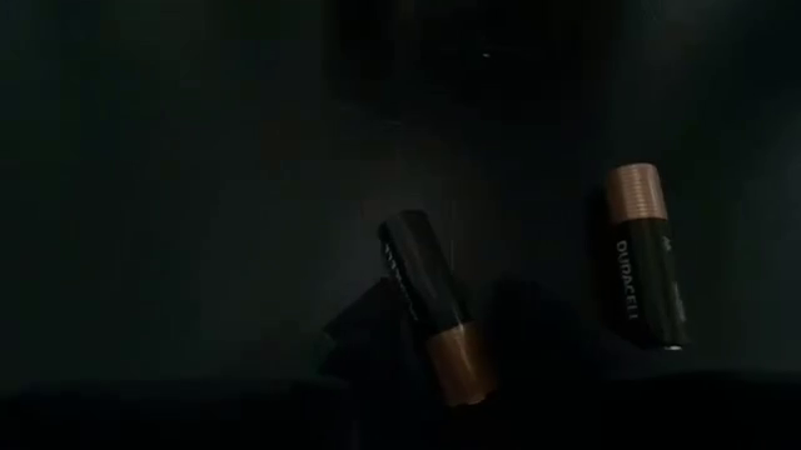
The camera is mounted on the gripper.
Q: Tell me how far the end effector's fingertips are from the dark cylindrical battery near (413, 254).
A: About 1.8 cm from the dark cylindrical battery near (413, 254).
